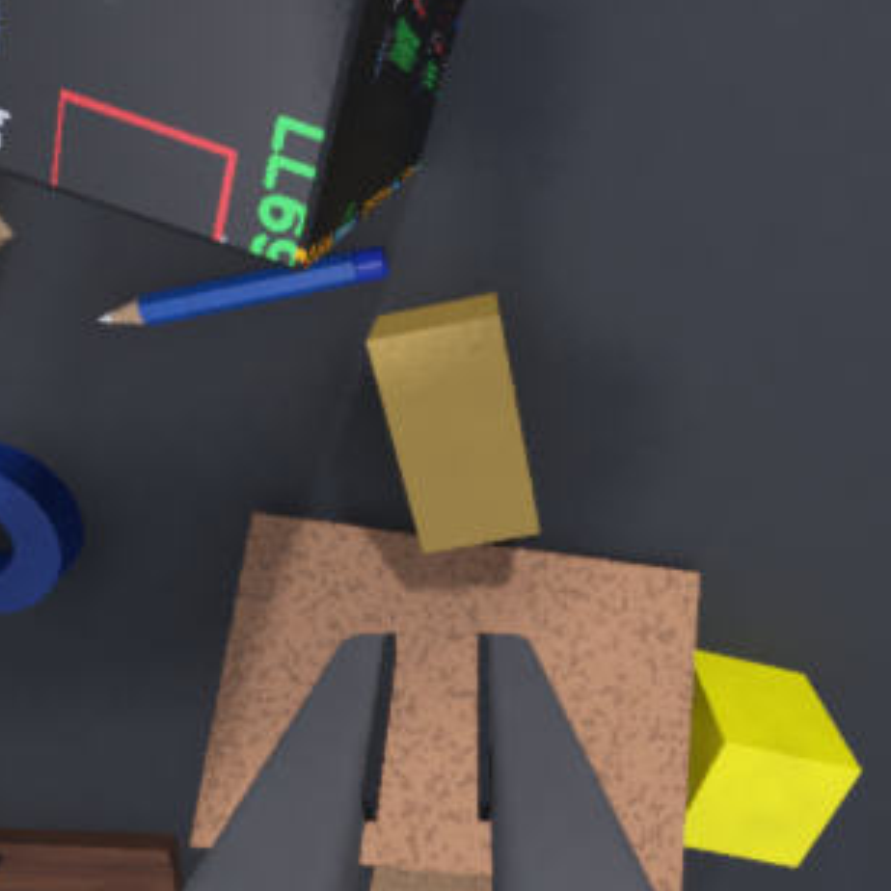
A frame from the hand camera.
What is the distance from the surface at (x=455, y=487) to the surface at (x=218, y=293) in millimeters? 102
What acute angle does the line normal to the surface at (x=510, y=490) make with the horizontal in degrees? 90
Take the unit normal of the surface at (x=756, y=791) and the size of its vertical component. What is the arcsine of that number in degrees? 90
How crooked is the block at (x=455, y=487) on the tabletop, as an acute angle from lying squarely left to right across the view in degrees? 78
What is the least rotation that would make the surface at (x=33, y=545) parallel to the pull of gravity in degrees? 90
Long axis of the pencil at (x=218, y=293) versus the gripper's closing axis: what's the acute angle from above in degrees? 11
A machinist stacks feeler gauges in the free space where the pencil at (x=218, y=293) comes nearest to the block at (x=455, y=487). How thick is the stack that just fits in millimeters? 13
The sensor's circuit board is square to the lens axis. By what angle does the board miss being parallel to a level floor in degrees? 23
